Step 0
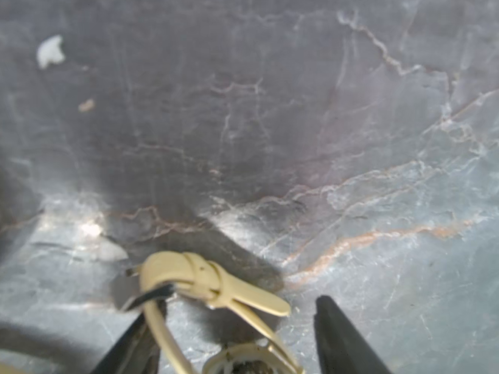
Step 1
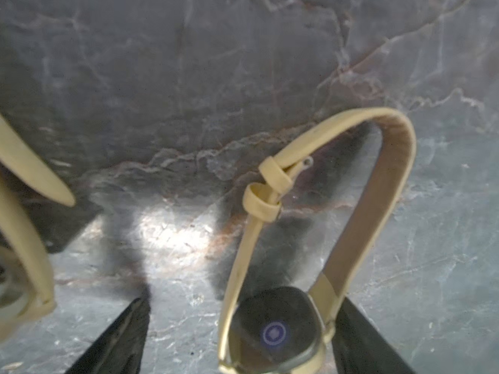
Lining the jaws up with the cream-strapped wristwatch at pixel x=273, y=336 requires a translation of 1.2 centimetres right and 0.0 centimetres down.
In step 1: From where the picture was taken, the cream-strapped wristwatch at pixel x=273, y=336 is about 8.8 centimetres away.
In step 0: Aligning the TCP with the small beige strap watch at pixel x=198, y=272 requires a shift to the left.
